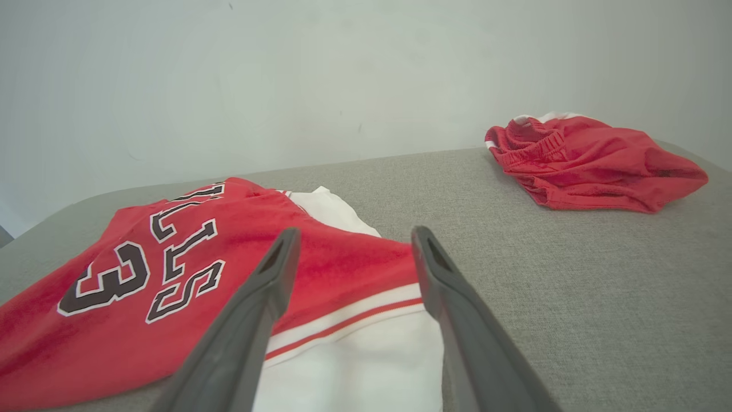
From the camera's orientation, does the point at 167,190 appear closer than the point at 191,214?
No

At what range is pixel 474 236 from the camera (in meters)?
0.233

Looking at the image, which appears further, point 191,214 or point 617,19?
point 617,19

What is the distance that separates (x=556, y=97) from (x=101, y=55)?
2.843 ft

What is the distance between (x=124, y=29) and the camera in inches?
19.26

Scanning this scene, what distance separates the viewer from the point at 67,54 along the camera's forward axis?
521 millimetres

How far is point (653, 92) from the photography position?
1.459 ft

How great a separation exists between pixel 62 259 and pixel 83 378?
0.209m

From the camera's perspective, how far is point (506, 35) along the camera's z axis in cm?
43.3

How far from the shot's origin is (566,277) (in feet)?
0.618

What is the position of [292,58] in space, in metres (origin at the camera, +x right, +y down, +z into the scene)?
(-0.133, -0.302, 0.489)

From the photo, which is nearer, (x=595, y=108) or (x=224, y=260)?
(x=224, y=260)

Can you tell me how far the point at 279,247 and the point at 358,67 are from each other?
19.13 inches

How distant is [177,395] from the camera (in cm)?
5.3

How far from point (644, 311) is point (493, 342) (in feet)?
0.560

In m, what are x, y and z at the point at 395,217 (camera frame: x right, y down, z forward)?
(0.027, -0.010, 0.268)

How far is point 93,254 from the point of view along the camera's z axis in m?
0.241

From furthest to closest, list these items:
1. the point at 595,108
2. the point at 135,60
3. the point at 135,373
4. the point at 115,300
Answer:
the point at 135,60 → the point at 595,108 → the point at 115,300 → the point at 135,373

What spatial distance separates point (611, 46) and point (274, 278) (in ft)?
2.026

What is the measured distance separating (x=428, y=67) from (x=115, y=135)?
69.8cm

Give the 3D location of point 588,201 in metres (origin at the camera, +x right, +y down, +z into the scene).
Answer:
(0.190, -0.023, 0.233)

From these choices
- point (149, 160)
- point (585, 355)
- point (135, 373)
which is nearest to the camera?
point (585, 355)

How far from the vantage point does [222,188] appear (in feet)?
0.750
